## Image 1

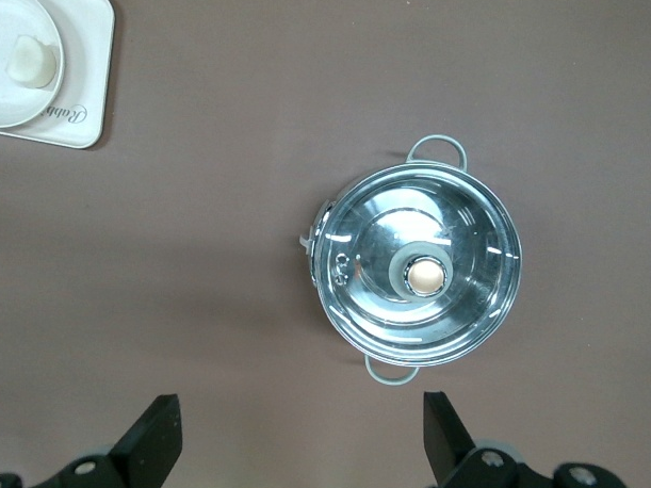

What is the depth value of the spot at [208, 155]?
Around 0.607 m

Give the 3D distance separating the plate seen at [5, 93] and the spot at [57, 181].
Around 0.143 m

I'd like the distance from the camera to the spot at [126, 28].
Around 0.592 m

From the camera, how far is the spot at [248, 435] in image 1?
Around 0.650 m

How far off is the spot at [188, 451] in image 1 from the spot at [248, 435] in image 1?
Around 0.103 m

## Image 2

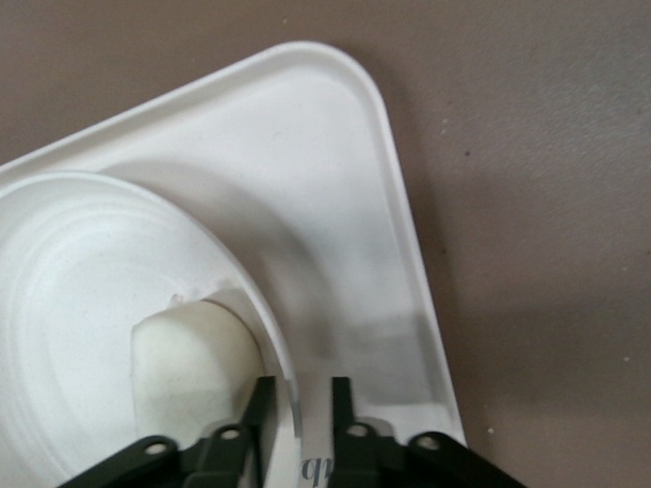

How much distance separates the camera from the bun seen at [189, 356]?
Around 0.151 m

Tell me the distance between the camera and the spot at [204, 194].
Around 0.181 m

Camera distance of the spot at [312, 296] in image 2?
Around 0.172 m

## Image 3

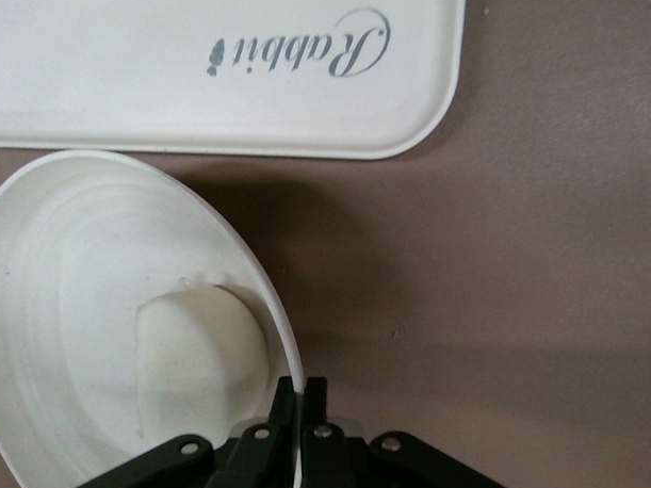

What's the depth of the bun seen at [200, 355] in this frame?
Around 0.154 m

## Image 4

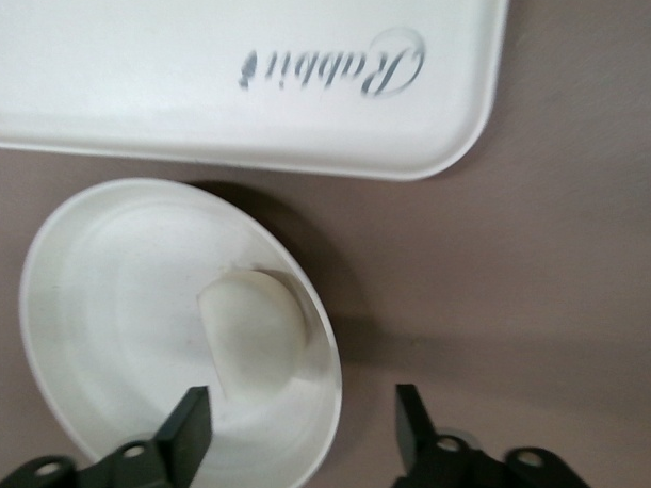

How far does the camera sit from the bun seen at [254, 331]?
Around 0.224 m

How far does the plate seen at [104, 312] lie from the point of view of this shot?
Around 0.257 m

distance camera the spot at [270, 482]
Around 0.231 m

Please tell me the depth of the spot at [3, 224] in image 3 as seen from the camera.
Around 0.176 m

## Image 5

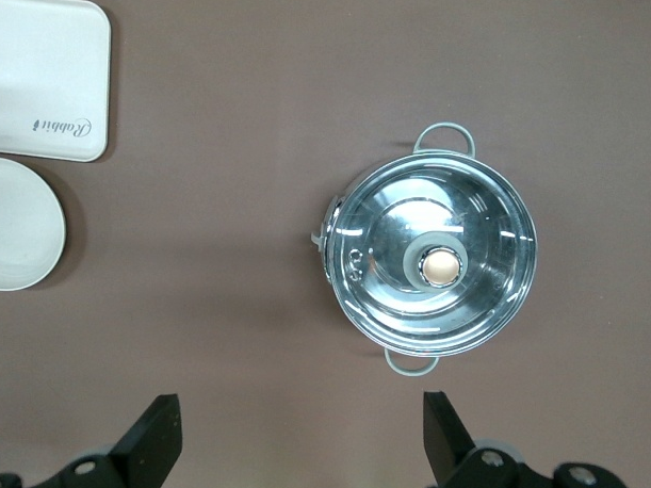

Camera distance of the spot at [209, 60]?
Around 0.589 m

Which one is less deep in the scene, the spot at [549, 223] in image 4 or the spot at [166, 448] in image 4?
The spot at [166, 448] in image 4

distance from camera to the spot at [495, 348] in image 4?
Around 0.200 m

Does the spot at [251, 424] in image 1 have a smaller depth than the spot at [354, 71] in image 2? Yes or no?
No

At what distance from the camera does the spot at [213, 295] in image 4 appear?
Around 0.223 m

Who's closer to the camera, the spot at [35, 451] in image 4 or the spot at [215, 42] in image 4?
The spot at [215, 42] in image 4

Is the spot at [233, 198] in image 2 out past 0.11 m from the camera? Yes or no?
Yes

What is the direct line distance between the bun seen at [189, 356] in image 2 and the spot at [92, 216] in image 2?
Around 0.082 m

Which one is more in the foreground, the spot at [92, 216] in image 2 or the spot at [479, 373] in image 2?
The spot at [479, 373] in image 2

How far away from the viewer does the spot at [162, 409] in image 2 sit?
Around 0.151 m

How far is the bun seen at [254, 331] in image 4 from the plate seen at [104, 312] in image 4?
Around 0.105 m

